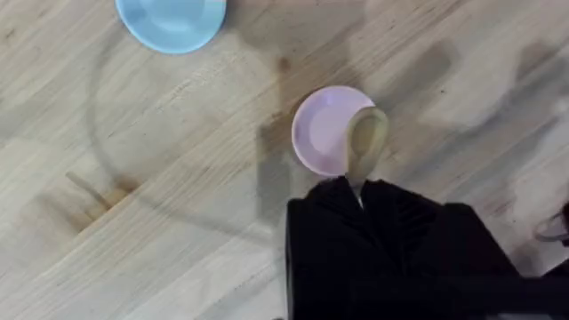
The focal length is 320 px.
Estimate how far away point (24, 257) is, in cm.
29.0
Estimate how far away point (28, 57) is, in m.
0.248
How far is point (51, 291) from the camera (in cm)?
30.2
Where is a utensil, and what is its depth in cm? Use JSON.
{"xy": [366, 137], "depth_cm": 18.8}
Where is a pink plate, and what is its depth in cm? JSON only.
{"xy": [328, 129], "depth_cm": 28.7}
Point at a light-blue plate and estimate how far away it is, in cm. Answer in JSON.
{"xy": [171, 20], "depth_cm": 25.0}
